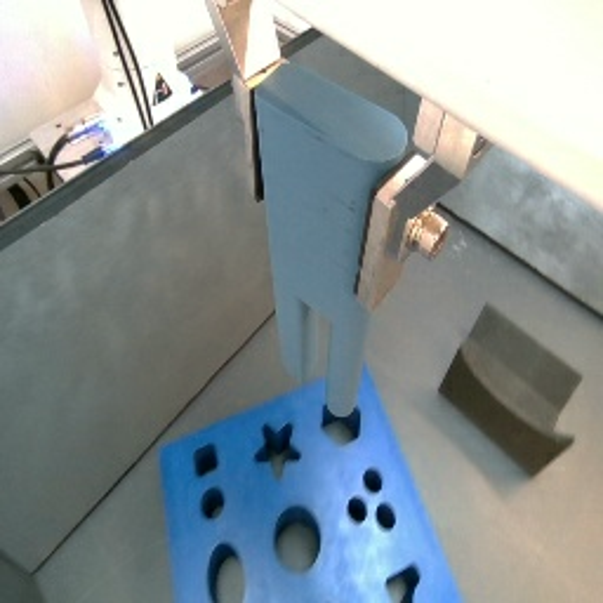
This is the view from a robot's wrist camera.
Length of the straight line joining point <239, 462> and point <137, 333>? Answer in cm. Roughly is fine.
approximately 16 cm

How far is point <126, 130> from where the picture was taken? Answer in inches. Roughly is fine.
approximately 23 in

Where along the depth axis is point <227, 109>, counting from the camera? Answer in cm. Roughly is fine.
approximately 46 cm

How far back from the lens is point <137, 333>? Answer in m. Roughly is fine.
approximately 0.41 m

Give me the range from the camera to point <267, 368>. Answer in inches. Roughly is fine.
approximately 18 in

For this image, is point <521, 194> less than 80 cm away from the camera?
yes

